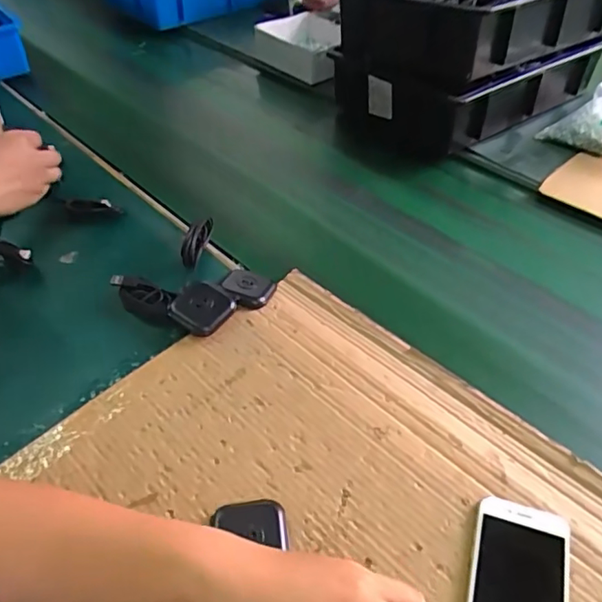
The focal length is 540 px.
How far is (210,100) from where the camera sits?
1008 mm

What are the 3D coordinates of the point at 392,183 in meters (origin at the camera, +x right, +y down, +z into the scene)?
(0.129, -0.166, 0.765)

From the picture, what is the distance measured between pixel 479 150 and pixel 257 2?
0.850 m

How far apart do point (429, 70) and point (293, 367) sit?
0.522 metres

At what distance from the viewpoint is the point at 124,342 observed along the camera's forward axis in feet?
1.875

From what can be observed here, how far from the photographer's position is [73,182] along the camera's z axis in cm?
78.3

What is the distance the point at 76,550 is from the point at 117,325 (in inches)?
11.20

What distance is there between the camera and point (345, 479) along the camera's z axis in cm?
44.9

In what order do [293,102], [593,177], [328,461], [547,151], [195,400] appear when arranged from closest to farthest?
1. [328,461]
2. [195,400]
3. [593,177]
4. [547,151]
5. [293,102]

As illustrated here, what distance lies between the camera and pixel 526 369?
1.848ft

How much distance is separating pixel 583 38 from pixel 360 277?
0.565m

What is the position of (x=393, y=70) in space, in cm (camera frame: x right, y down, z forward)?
(13.9, -34.8, 81.9)

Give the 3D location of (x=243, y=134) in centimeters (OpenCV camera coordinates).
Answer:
(-10.1, -29.1, 94.7)

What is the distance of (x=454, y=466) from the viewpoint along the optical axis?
1.492ft

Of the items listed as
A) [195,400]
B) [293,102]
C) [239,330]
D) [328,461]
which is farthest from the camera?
[293,102]

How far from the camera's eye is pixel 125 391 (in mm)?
513

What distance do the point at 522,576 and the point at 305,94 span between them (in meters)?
0.875

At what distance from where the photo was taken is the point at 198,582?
0.322 metres

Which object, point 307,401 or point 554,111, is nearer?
point 307,401

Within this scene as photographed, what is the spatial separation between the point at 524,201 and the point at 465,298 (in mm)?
222

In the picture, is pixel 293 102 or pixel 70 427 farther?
pixel 293 102

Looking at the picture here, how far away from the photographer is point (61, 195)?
0.748m

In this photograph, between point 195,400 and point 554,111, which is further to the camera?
point 554,111
